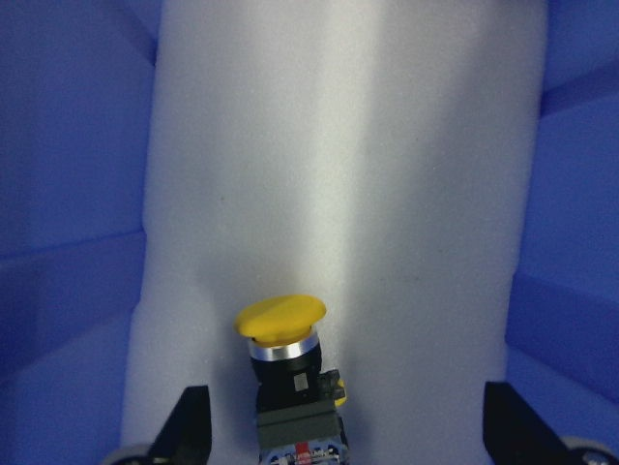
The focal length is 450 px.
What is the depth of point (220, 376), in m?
0.207
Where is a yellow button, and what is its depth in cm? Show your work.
Position in the image: (280, 320)
Endpoints: (235, 327), (324, 314)
Apparent span = √((324 - 235)² + (327 - 314)²) = 90 px
True span ≈ 3.7 cm
Distance = focal length × true span / apparent span = 450 × 3.7 / 90 = 18.5 cm
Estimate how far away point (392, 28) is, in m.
0.202
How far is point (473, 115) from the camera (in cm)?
20.6
